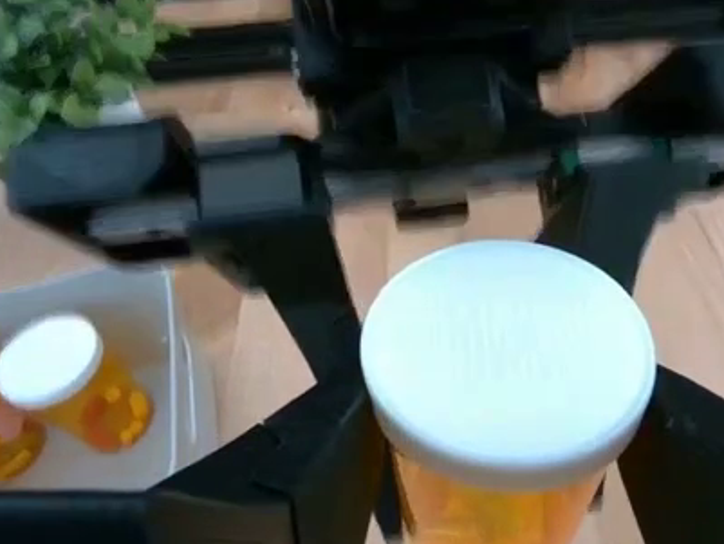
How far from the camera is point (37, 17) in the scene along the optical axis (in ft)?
1.187

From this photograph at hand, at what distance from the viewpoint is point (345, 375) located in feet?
0.305

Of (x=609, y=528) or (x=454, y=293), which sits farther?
(x=609, y=528)

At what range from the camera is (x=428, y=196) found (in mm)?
143

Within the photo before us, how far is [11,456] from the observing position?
31.3 centimetres

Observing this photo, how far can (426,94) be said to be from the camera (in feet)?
0.405

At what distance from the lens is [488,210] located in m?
0.397

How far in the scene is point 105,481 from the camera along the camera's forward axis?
30.8cm

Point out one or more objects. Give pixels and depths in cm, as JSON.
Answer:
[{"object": "bottle", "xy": [502, 389], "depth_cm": 8.5}, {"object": "basket", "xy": [177, 396], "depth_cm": 24.8}]

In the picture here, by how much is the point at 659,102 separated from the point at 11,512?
15.4cm

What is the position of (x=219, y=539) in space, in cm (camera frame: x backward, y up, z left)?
(-4.5, -2.0, 1.1)

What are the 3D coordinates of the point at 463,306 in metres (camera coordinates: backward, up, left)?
(-0.096, -0.006, -0.017)

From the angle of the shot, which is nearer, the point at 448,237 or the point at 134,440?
the point at 134,440

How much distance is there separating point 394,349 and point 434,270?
0.059ft

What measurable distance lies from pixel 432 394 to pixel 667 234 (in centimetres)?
33.7

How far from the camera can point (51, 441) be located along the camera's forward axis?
328 mm

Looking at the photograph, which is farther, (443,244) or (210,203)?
(443,244)

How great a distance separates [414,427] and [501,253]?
1.46 inches
